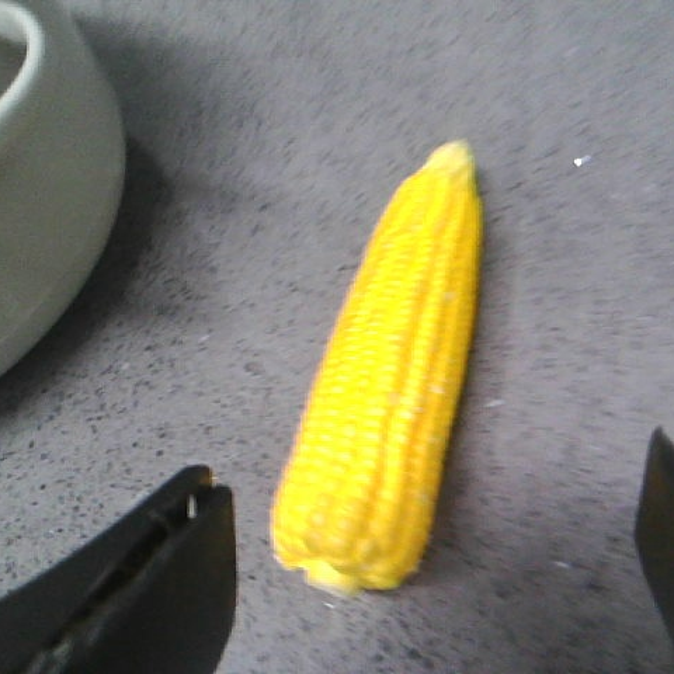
How about the corn near <355, 499>, does it exceed 10 cm across?
no
Estimate the camera's range to the corn near <355, 499>. Use centimetres.
~20.0 cm
